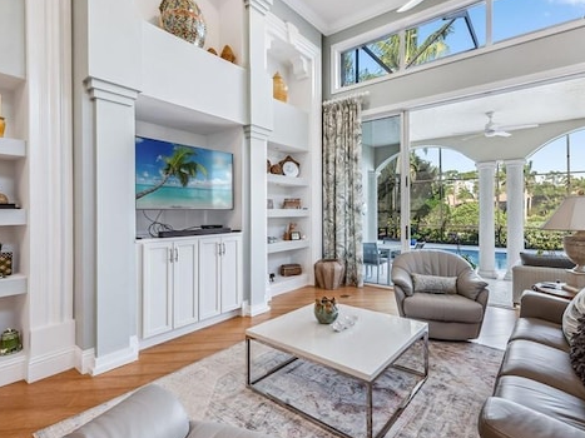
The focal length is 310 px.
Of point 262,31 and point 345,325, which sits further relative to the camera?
point 262,31

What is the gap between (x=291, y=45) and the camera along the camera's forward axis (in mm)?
4663

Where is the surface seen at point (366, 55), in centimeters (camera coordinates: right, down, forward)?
(121, -267, 501)

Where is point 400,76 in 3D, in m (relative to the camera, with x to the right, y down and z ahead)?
(1.59, -2.10, 4.53)

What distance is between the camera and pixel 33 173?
2.31m

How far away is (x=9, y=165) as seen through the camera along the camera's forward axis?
2.48 metres

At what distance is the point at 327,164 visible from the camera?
5168 millimetres

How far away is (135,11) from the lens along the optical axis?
103 inches

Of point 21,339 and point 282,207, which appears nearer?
point 21,339

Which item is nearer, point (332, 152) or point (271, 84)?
point (271, 84)

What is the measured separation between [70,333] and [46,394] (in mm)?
452

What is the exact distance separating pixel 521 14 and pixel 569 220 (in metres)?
2.88

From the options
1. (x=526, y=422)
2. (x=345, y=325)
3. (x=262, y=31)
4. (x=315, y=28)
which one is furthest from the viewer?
(x=315, y=28)

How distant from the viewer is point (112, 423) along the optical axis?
3.38 ft

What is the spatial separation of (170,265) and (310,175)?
9.10ft

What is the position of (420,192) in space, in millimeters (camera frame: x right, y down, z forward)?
(2119, -453, 5135)

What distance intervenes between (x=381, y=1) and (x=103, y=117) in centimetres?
426

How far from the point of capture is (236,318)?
370cm

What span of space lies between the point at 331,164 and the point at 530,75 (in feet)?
8.99

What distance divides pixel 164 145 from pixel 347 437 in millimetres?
2840

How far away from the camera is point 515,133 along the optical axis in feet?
19.7

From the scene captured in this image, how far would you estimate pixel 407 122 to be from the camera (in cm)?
458

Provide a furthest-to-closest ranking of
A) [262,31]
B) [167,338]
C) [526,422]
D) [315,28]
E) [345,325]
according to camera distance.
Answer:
1. [315,28]
2. [262,31]
3. [167,338]
4. [345,325]
5. [526,422]
